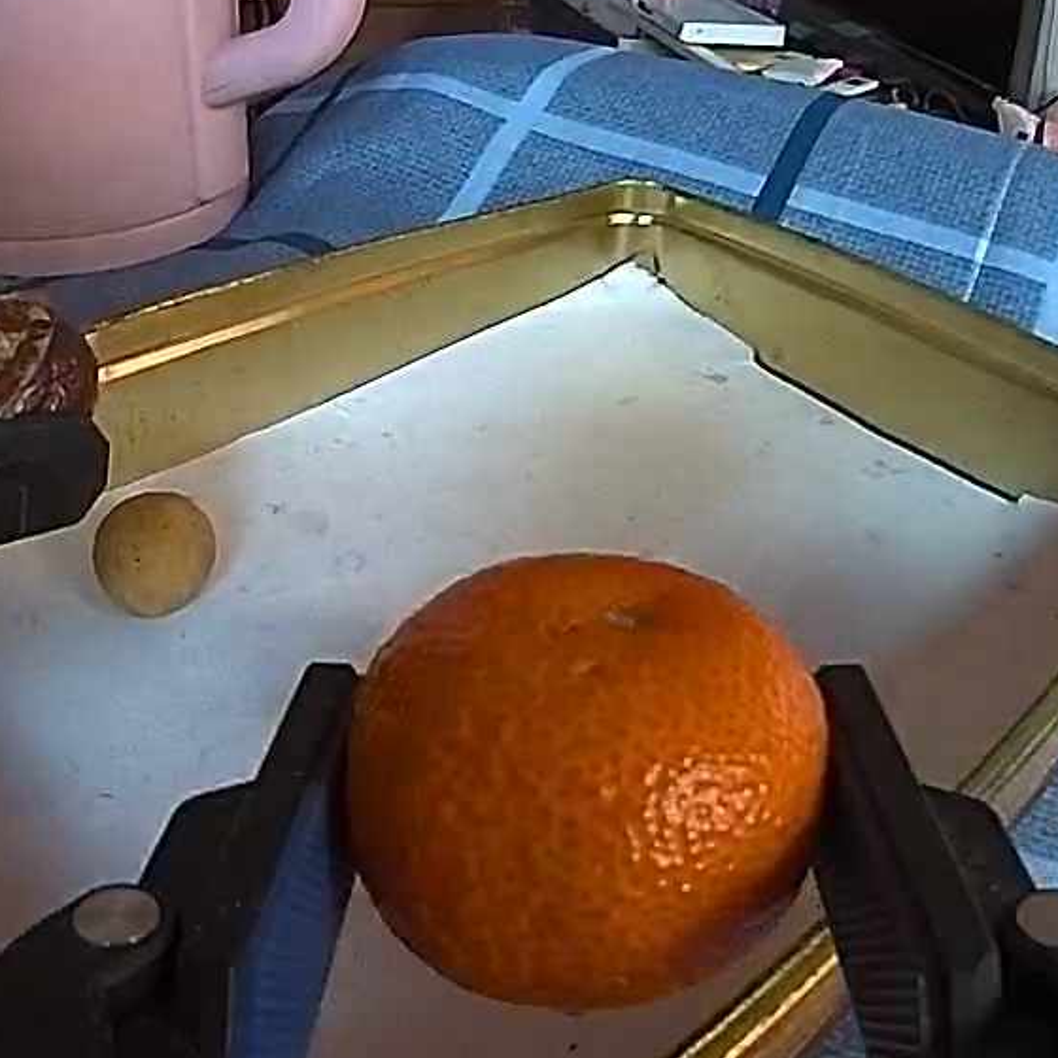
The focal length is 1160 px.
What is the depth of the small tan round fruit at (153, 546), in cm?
23.2
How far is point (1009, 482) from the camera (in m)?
0.288
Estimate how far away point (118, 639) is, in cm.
21.9
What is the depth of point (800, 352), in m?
0.330
